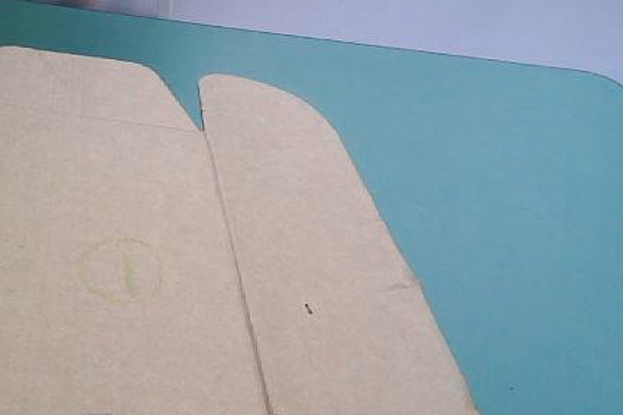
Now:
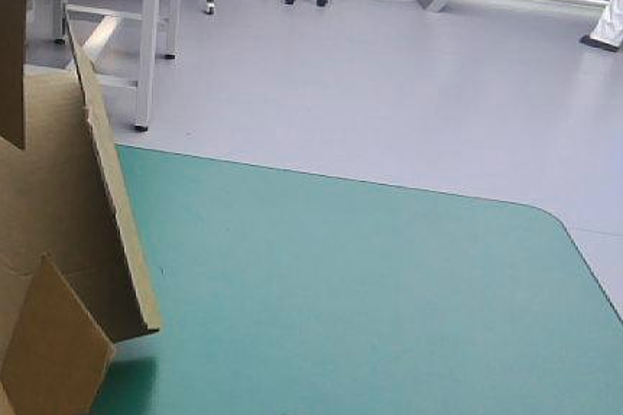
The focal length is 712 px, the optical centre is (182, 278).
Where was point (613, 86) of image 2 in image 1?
out of view
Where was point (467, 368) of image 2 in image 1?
[518, 235]
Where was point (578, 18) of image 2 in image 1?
out of view
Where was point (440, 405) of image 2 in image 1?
[488, 274]
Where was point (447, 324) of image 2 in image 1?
[496, 192]
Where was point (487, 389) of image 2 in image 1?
[540, 257]
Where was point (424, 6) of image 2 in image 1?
out of view
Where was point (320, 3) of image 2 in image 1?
out of view
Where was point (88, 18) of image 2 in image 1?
out of view
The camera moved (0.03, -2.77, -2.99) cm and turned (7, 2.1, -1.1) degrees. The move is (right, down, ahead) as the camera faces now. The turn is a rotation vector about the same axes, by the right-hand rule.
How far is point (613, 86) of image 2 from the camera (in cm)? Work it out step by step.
Match in image 1: out of view, so can't triangulate
Depth by eye ≈ 328.1 cm
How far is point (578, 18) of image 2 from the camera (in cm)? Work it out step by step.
Match in image 1: out of view, so can't triangulate
Depth by eye ≈ 396.8 cm
